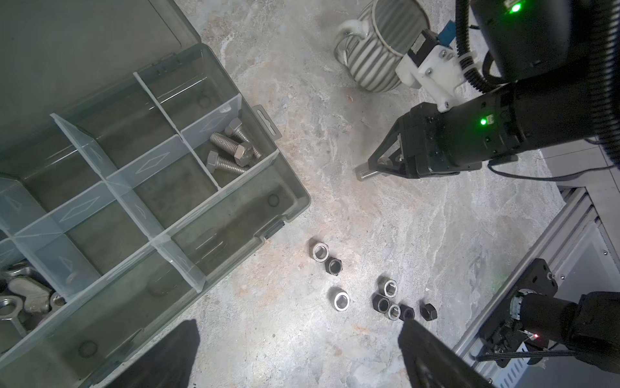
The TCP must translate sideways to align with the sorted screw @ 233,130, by 7.5 cm left.
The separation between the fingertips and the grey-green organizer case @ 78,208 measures 22.9 cm.
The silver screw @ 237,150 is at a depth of 24.3 cm.
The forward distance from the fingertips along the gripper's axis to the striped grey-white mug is 24.6 cm.
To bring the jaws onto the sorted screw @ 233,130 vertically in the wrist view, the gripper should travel 4.7 cm up.
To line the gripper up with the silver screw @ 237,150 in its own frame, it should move 6.7 cm left and 3.0 cm up.
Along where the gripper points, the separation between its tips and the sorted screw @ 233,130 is 20.4 cm.
